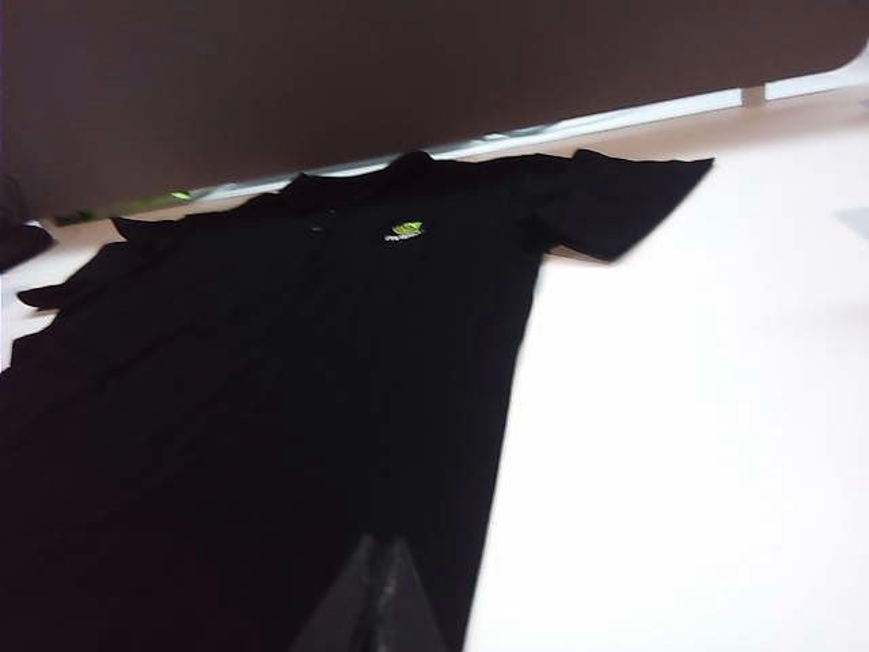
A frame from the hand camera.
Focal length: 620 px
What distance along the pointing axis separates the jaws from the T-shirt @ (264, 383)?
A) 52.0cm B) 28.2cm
B)
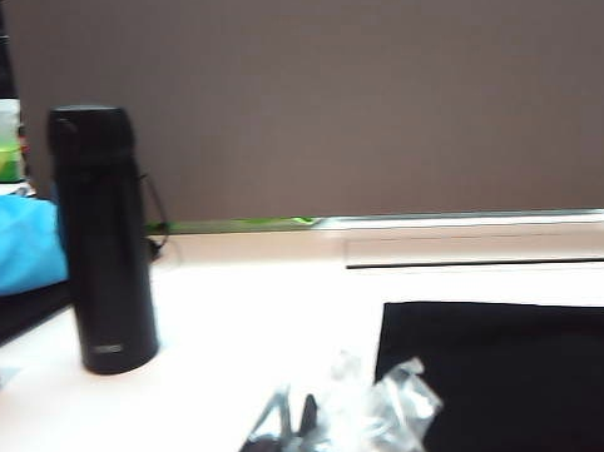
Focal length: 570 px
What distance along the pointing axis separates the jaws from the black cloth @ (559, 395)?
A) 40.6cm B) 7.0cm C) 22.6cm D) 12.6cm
C)
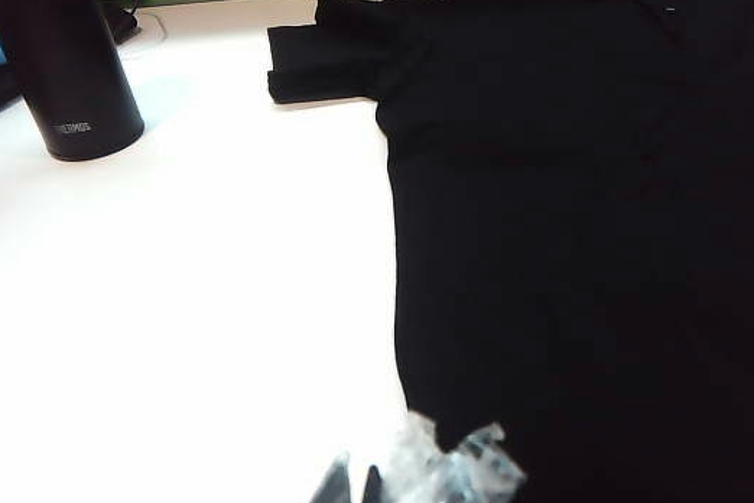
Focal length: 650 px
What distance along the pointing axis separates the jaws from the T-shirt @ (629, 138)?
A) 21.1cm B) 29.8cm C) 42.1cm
B)
